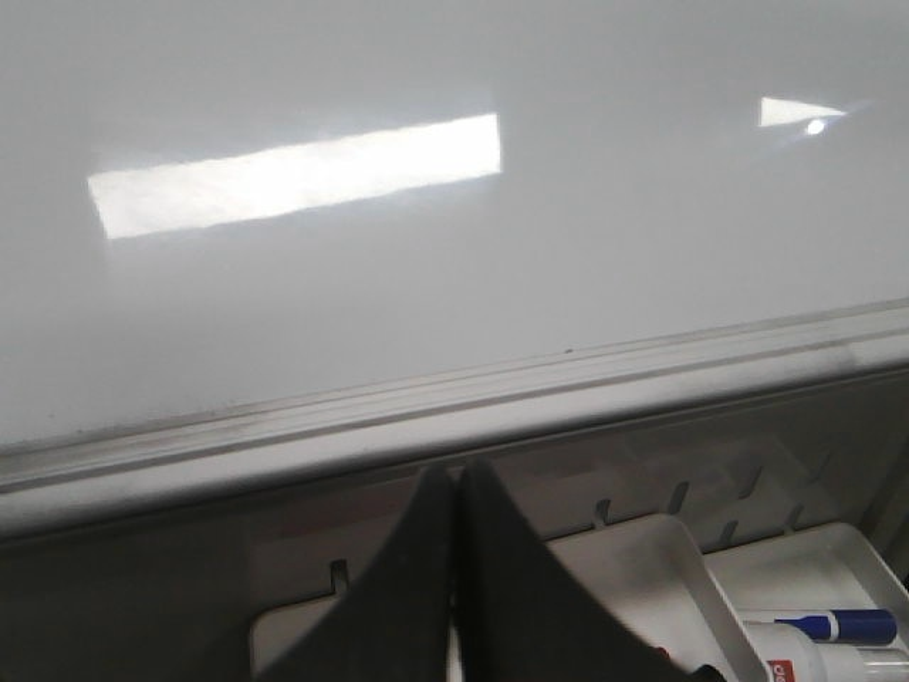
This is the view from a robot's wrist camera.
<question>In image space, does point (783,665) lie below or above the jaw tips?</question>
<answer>below</answer>
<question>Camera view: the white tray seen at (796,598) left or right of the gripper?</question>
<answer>right</answer>
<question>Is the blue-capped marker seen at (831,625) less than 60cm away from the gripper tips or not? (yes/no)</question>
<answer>yes</answer>
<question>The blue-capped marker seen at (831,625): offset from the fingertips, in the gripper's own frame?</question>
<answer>right 19cm, then down 20cm, then forward 18cm</answer>
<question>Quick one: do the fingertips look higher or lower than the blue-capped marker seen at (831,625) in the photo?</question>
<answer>higher</answer>
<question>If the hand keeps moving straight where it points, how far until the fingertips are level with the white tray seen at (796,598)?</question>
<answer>20cm</answer>
